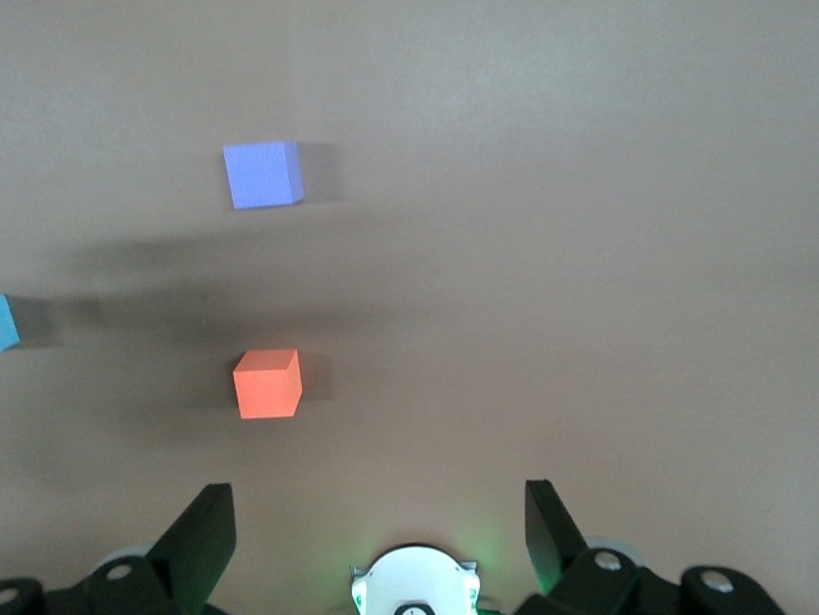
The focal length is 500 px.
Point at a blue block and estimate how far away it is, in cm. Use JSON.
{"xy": [7, 320], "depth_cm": 58.4}
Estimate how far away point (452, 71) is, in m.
0.505
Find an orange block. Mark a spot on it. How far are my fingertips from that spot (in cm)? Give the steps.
Where the fingertips would meet: pixel (380, 490), depth ≈ 16.4 cm
Orange block: pixel (268, 383), depth ≈ 55.7 cm
Ahead = object depth − fingertip depth = 55.7 − 16.4 = 39.3 cm
Right of the fingertips ≈ -15.2 cm
Down from the fingertips ≈ 2.4 cm
Straight-line distance = √(ahead² + right² + down²) = √(39.3² + (-15.2)² + 2.4²) = 42.2 cm
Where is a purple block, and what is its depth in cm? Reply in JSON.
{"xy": [262, 174], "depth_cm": 48.1}
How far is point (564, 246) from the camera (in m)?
0.568
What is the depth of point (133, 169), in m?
0.537
